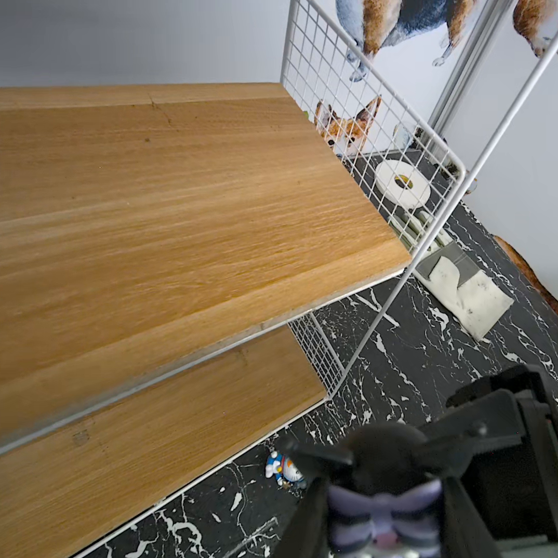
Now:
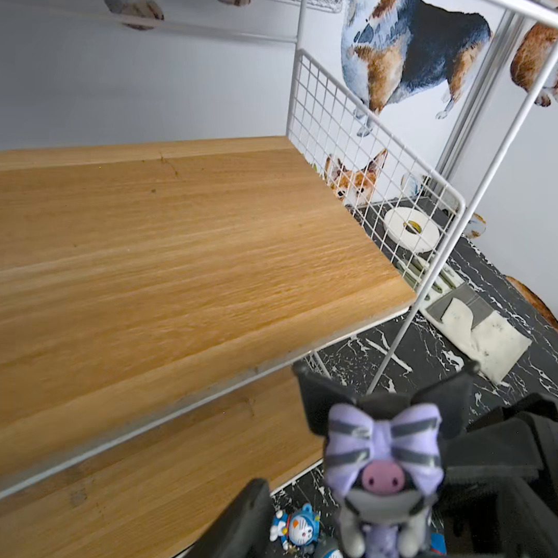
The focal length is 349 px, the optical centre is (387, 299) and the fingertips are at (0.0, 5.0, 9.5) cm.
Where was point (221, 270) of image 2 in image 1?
[222, 228]
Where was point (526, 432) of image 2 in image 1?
[511, 403]
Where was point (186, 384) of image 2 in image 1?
[197, 338]
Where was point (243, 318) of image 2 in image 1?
[247, 276]
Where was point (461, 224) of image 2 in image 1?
[460, 189]
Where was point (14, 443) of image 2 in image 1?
[41, 390]
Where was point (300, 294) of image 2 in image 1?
[300, 253]
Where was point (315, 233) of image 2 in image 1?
[314, 191]
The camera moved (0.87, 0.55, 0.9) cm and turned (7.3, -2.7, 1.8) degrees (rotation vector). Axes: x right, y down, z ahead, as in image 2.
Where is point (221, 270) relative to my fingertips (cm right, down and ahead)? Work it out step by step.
Same point in image 1: (222, 228)
Lens distortion: small
Without the rotation = (222, 228) rotated by (-7.3, 2.7, -1.8) degrees = (243, 279)
Disparity in x = 243 − 221 = 22 px
Pixels from centre = 243 − 387 = -144 px
Depth = (focal length × move right − pixels from centre × move ahead) ÷ disparity = (349 × 0.87 − (-144) × 0.9) ÷ 22 = (303.63 − (-129.6)) ÷ 22 = 433.23 ÷ 22 = 19.7 cm
Right of the camera = (x − centre x) × depth ÷ focal length = (221 − 387) × 19.7 ÷ 349 = -9.4 cm
Down from the camera = (y − centre y) × depth ÷ focal length = (270 − 299) × 19.7 ÷ 349 = -1.6 cm
Offset = (right, down, depth) − fingertips = (-9.4, -1.6, 19.7) − (0.0, 5.0, 9.5) = (-9.4, -6.6, 10.2) cm
Is that point where the fingertips would close? no
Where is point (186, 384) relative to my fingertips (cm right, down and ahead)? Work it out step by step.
Same point in image 1: (197, 338)
Lens distortion: small
Without the rotation = (197, 338) rotated by (-7.3, 2.7, -1.8) degrees = (216, 388)
Disparity in x = 216 − 186 = 30 px
Pixels from centre = 216 − 387 = -171 px
Depth = (focal length × move right − pixels from centre × move ahead) ÷ disparity = (349 × 0.87 − (-171) × 0.9) ÷ 30 = (303.63 − (-153.9)) ÷ 30 = 457.53 ÷ 30 = 15.3 cm
Right of the camera ≈ -8.8 cm
Down from the camera ≈ 3.5 cm
Offset = (right, down, depth) − fingertips = (-8.8, 3.5, 15.3) − (0.0, 5.0, 9.5) = (-8.8, -1.5, 5.8) cm
Is that point where the fingertips would close? no
